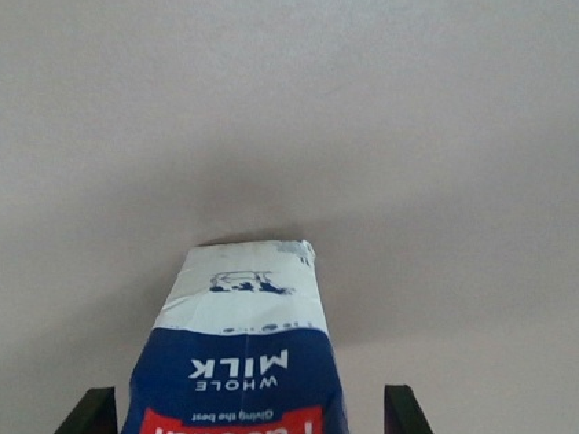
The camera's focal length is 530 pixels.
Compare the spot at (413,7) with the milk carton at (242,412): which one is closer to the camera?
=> the milk carton at (242,412)
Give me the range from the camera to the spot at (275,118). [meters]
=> 0.296 m
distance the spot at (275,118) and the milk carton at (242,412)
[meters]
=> 0.182 m
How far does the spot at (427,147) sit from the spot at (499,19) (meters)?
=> 0.078 m
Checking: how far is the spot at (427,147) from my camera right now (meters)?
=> 0.302 m
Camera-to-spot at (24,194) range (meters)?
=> 0.303 m
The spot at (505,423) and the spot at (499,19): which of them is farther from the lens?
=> the spot at (505,423)
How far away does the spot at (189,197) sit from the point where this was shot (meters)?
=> 0.306 m
